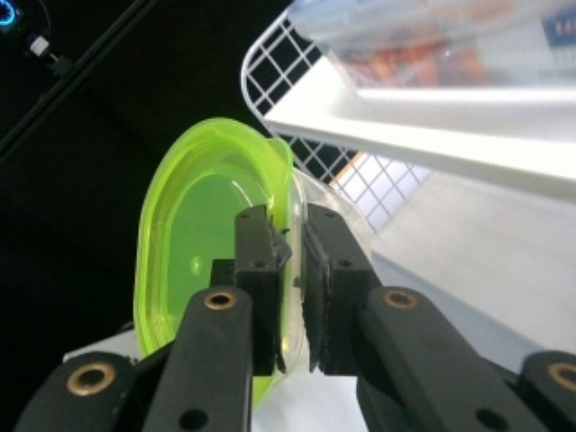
Tell me which of pixel (69, 247) and pixel (211, 344) is more distant from the lens.
=> Pixel (69, 247).
How far away does pixel (67, 330) sit from the point where this was shot? A rough figure will do. Spell it out.
=> One thousand two hundred thirty-eight millimetres.
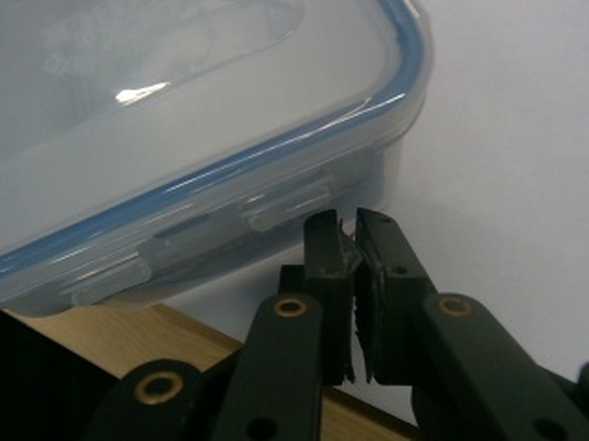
Tell me which of pixel (273, 39) and pixel (486, 256) is more distant from the lens.
=> Pixel (273, 39).
How far away does pixel (492, 116) sit from the point where this was shot? A rough figure will do. Spell it out.
=> One hundred fifty-five millimetres.
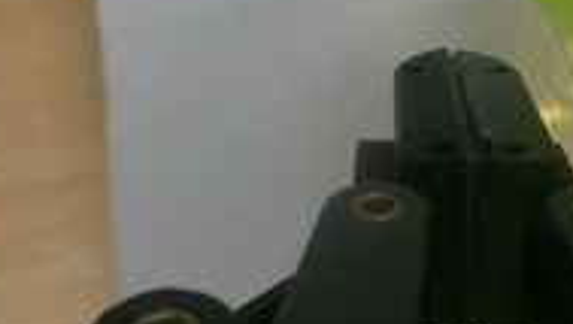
Tell me which of pixel (516, 234) and pixel (131, 252) is more distant from the lens.
=> Pixel (131, 252).
How far away does pixel (86, 210) sit from the point where this was shot? A rough figure will do. Spell it out.
=> One hundred seventy-four millimetres.
